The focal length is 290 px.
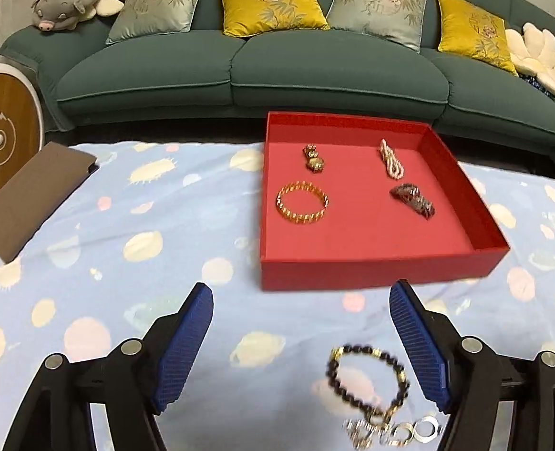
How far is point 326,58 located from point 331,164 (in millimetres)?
591

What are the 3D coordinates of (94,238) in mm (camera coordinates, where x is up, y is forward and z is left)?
(-16, 285, 205)

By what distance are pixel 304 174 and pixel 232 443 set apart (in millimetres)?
301

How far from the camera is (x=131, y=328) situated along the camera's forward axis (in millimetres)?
223

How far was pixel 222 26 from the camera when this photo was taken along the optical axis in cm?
104.1

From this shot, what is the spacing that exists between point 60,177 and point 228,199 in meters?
0.26

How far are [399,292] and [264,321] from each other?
0.500 feet

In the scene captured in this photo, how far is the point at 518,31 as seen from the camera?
3.100ft

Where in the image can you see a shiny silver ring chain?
(396, 433)

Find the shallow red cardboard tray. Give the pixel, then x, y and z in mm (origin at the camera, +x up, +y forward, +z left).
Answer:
(468,196), at (32, 292, -222)

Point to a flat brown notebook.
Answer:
(34, 201)

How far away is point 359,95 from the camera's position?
79.3cm

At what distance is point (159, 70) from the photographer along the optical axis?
0.79 metres

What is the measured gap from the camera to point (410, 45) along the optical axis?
963 millimetres

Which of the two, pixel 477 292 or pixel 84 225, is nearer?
pixel 477 292

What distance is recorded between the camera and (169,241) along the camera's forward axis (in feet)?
0.95

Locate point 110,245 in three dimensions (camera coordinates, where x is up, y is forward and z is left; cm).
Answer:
(-2.3, 28.0, 17.9)

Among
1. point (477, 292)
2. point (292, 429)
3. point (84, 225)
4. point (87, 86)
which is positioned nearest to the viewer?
point (292, 429)

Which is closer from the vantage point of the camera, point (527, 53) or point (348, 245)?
point (348, 245)

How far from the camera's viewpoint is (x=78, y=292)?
0.789ft

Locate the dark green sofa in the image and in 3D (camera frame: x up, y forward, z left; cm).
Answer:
(330, 82), at (41.7, 78.0, -14.8)
